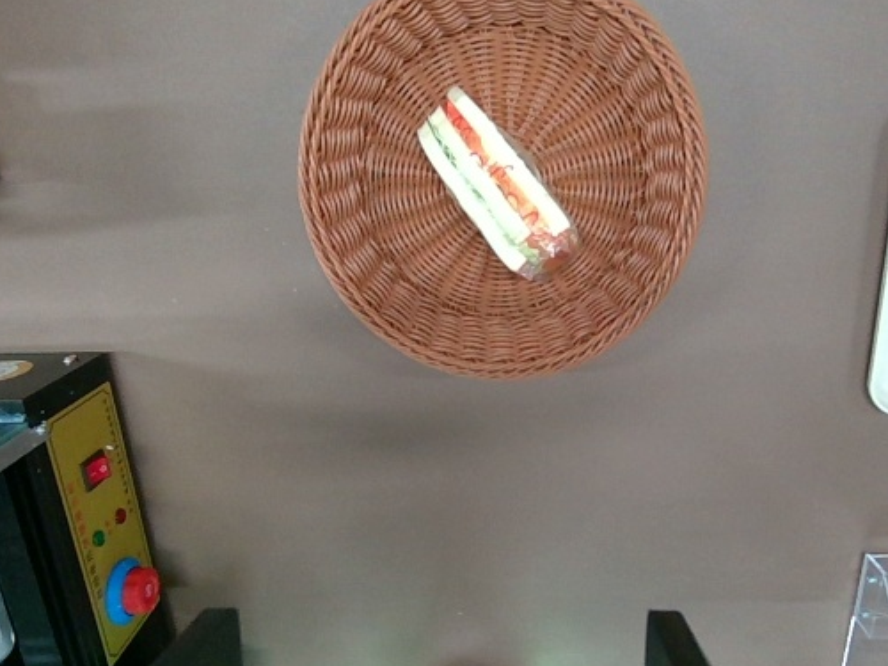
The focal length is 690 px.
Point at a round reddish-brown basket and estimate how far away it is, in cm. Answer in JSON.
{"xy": [556, 54], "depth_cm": 49.8}
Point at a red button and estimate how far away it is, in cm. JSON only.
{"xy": [142, 585], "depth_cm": 61.5}
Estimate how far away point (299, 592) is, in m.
0.69
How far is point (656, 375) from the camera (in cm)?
60.5
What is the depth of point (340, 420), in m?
0.62
